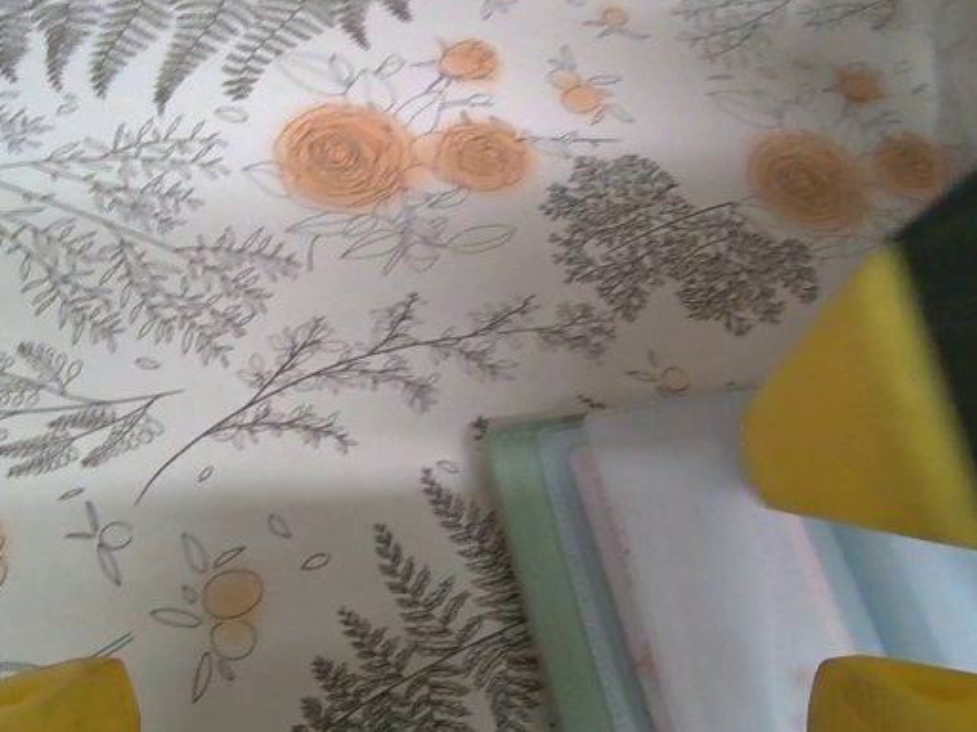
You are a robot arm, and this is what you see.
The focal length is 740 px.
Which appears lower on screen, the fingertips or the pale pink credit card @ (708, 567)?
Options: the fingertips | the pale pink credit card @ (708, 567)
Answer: the fingertips
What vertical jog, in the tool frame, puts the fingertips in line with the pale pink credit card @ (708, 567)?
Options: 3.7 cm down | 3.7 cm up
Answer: 3.7 cm down
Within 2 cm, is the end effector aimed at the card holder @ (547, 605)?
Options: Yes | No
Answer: No
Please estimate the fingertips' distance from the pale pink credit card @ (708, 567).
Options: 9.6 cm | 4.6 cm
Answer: 9.6 cm
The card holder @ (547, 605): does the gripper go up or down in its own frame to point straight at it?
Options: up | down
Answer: down
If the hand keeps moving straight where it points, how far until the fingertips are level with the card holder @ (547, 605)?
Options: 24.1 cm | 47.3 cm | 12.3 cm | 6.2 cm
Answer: 6.2 cm
